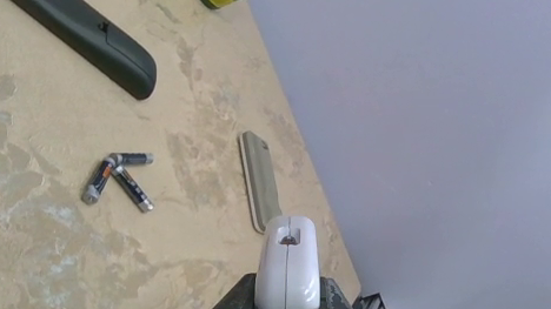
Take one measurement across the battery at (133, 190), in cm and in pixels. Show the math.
Actual span ~ 4.2 cm
Edge pixels: (115, 168), (150, 211)
Apparent span = sqrt((150 - 115)**2 + (211 - 168)**2) = 55 px
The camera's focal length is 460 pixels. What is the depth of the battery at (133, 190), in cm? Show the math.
Depth = focal length * actual span / apparent span = 460 * 4.2 / 55 = 35.1 cm
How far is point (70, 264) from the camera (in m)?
0.291
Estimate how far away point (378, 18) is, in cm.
76.3
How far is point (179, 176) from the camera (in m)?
0.432
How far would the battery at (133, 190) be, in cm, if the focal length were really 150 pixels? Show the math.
Depth = focal length * actual span / apparent span = 150 * 4.2 / 55 = 11.5 cm
